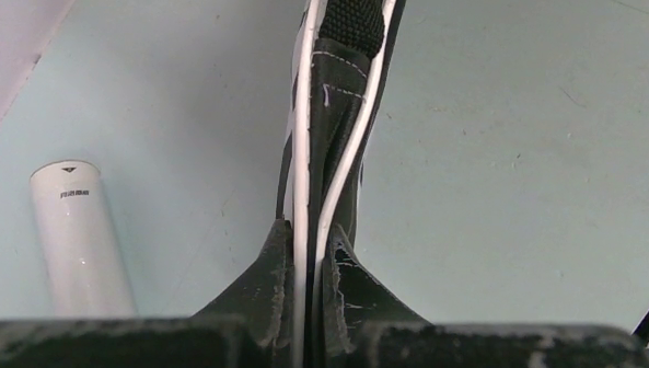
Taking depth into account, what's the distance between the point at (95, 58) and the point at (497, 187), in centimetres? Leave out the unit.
49.4
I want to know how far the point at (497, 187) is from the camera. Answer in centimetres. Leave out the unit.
33.9
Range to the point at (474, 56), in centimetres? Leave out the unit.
36.8
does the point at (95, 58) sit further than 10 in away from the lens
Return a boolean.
True
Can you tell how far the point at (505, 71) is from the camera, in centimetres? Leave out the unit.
35.5
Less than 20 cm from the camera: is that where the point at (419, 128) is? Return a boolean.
False
